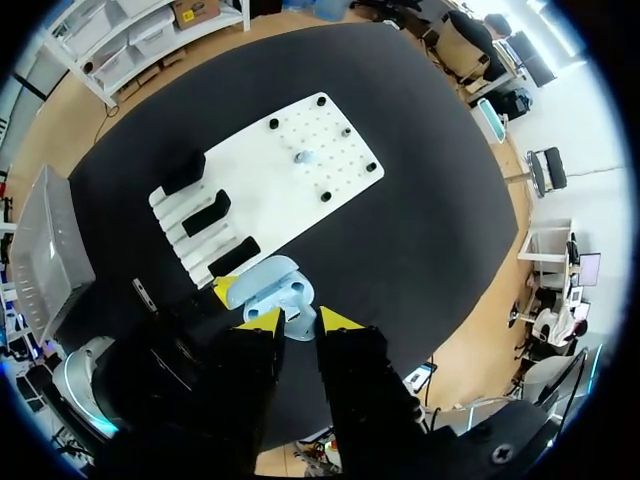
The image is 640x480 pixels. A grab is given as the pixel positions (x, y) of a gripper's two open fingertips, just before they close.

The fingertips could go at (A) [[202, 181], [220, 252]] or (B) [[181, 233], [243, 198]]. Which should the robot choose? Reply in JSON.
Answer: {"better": "B", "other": "blocked"}

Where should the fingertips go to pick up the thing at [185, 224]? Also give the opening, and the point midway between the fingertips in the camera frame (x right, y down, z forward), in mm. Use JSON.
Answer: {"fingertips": [[202, 201], [219, 230]], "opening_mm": 42, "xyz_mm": [-114, -20, 232]}

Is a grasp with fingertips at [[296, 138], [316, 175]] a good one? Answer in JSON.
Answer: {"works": true}

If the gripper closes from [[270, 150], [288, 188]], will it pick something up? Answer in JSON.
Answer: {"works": false, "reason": "misses"}

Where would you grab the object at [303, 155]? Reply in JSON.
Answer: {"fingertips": [[294, 144], [312, 172]]}

